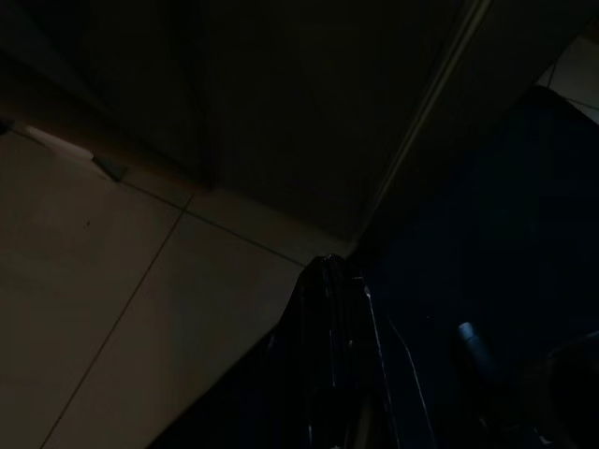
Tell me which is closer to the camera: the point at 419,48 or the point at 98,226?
the point at 419,48

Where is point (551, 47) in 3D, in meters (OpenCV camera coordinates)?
(0.149, -0.106, 0.230)

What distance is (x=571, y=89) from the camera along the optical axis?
0.88m

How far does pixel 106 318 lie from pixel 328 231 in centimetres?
47.0

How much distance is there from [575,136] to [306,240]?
2.098ft

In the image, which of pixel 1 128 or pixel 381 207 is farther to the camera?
pixel 1 128

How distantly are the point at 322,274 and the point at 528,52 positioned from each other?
23.3 centimetres

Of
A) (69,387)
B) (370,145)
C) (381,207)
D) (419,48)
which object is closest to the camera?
(419,48)

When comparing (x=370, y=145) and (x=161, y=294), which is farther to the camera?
(x=161, y=294)

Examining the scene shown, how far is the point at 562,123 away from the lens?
0.85 metres

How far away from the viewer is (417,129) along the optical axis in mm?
354

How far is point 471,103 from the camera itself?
0.973 feet

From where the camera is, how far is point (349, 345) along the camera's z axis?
7.2cm

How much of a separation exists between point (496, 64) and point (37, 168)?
3.036 feet

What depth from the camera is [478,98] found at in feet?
0.95

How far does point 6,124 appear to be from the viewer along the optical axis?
849 millimetres

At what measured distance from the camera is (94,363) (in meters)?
0.72

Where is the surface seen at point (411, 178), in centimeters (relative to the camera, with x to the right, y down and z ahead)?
(12.1, -5.2, 43.5)

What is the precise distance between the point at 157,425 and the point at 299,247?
418 millimetres

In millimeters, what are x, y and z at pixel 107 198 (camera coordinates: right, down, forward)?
(-425, -55, 823)

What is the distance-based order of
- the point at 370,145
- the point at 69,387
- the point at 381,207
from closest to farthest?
the point at 370,145, the point at 381,207, the point at 69,387

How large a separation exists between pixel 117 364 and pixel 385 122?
2.172 feet

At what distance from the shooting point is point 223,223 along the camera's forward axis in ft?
2.66
